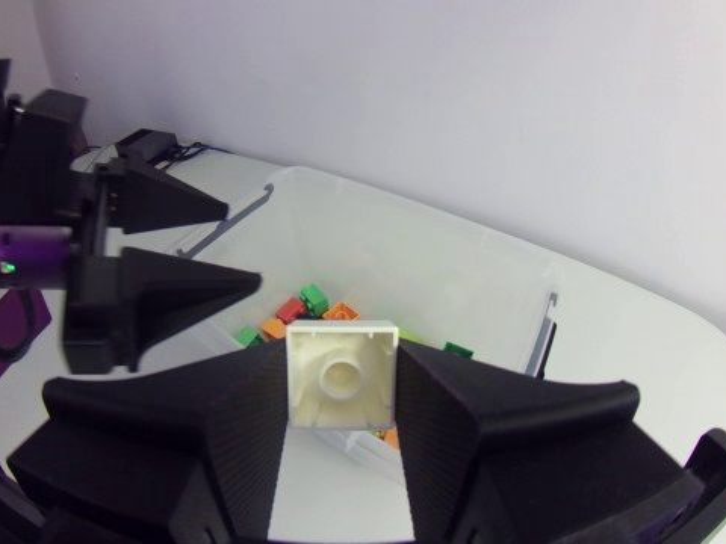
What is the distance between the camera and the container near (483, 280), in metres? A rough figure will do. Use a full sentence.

The container near (483, 280) appears at a camera distance of 0.28 metres.

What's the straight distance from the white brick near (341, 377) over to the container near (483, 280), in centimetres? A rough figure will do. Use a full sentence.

The container near (483, 280) lies at a distance from the white brick near (341, 377) of about 21 centimetres.

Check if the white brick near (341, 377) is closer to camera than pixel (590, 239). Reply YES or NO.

YES

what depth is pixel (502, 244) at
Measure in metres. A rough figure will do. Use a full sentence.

Pixel (502, 244) sits 0.25 metres from the camera.

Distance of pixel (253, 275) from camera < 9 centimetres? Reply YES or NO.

NO

